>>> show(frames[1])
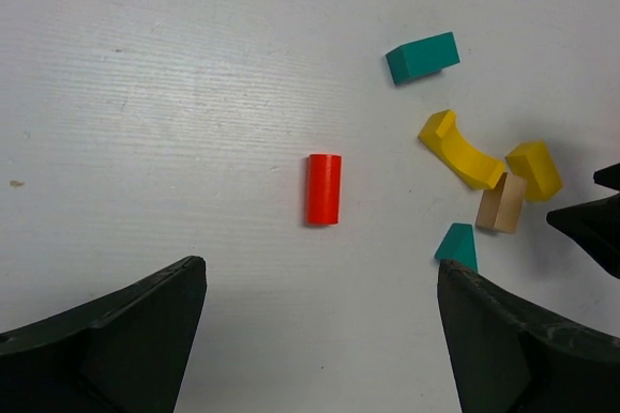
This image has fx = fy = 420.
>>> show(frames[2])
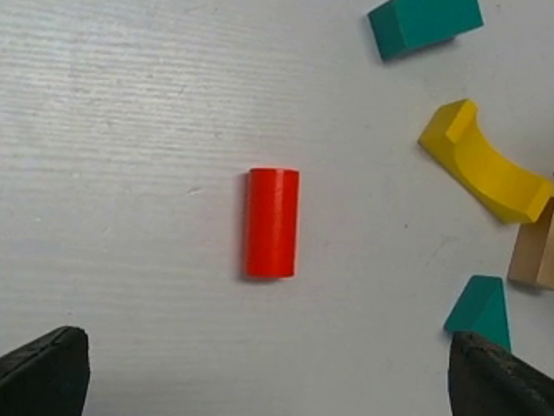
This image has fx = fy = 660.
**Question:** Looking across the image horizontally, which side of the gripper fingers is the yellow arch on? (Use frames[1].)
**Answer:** right

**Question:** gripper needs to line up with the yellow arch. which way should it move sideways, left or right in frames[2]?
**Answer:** right

